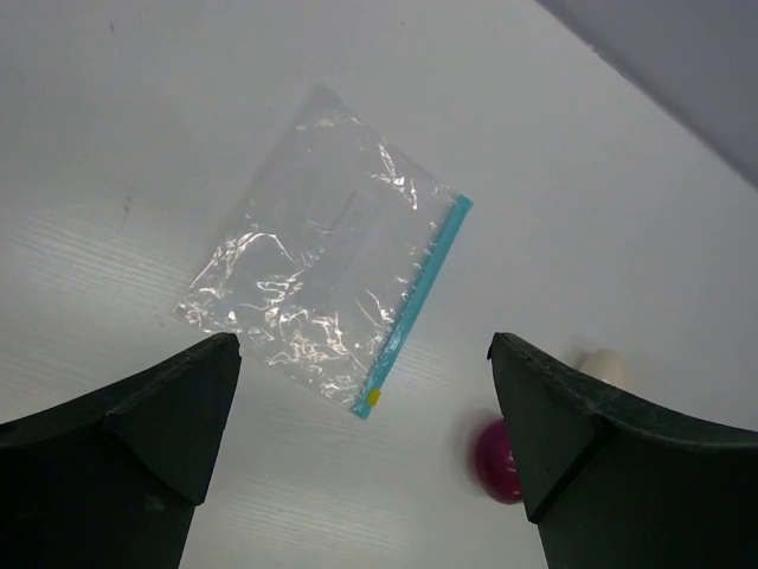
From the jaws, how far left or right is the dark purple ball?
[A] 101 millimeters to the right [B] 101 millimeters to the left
[A]
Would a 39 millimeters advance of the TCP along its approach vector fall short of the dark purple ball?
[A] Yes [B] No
[A]
